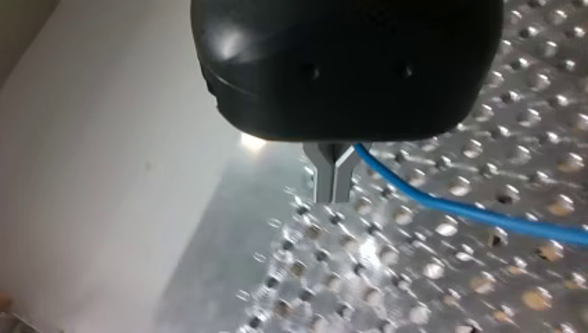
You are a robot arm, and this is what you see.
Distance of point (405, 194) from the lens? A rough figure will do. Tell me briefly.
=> The depth is 0.20 metres.
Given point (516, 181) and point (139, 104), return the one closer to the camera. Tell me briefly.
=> Point (516, 181).
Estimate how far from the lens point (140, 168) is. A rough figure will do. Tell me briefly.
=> About 0.29 metres from the camera.
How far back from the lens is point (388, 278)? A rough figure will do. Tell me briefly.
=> Somewhere near 0.19 metres.
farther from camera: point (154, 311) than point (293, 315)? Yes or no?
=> yes
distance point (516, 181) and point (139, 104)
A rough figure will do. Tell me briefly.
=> Close to 0.26 metres.
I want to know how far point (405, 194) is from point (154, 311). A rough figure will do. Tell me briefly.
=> Around 0.15 metres, point to point.
